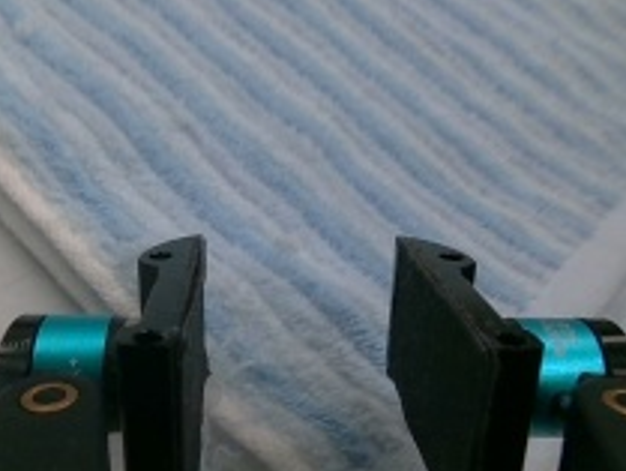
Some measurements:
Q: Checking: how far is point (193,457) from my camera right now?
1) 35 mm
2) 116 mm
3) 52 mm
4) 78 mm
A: 4
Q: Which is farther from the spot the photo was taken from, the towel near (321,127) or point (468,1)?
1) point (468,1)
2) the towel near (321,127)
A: 1
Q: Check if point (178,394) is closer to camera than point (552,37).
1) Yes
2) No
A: 1
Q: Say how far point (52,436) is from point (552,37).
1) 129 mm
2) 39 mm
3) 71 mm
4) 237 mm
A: 4
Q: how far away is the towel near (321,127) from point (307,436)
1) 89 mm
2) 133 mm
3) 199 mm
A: 1
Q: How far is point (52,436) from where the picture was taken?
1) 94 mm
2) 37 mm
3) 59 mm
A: 3
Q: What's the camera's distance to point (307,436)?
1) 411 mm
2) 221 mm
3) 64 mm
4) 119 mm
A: 4
